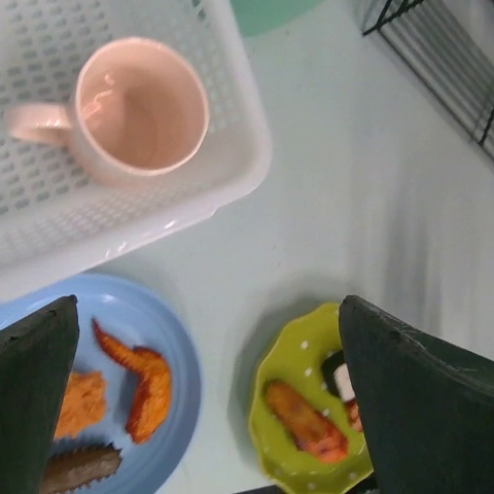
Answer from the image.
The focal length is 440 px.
**Question:** Depth of the blue plate at (180, 340) from the viewer? A rough figure will do.
**Answer:** About 37 cm from the camera.

**Question:** Depth of the green plate at (288, 355) from the viewer? A rough figure will do.
**Answer:** About 43 cm from the camera.

**Question:** Depth of the mug at (134, 108) from the viewer? A rough figure will do.
**Answer:** About 36 cm from the camera.

**Question:** Give the lateral move that would center the gripper on the green plate at (288, 355). A rough figure will do.
**Answer:** 8 cm to the right to line up with the green plate at (288, 355).

**Question:** How far must I translate sideways so my jaws align with the mug at (134, 108)? A rough figure will do.
**Answer:** About 6 cm to the left.

